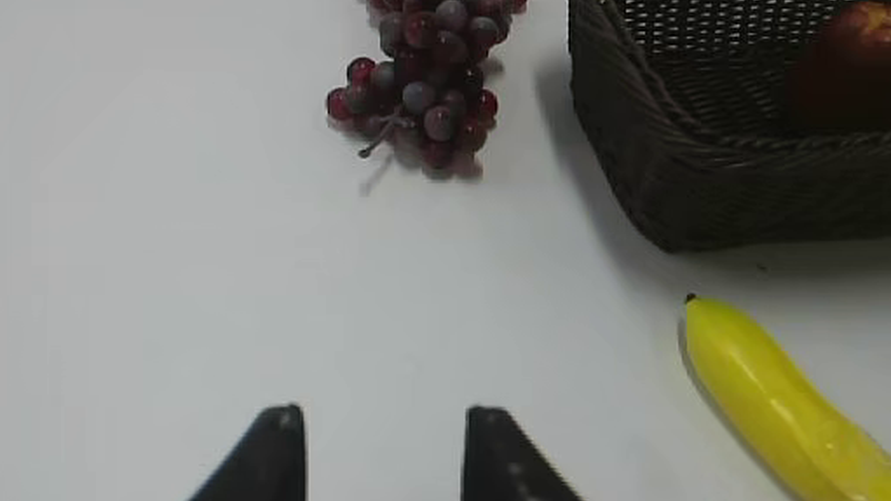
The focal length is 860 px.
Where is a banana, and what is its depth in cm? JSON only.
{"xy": [802, 426], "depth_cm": 35.2}
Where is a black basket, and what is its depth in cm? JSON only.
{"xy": [628, 77], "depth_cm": 39.4}
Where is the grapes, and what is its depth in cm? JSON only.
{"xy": [422, 42], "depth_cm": 44.6}
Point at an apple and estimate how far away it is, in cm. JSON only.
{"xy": [858, 61], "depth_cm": 44.9}
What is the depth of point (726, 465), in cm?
37.0
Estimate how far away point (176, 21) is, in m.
0.527
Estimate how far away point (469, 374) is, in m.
0.384
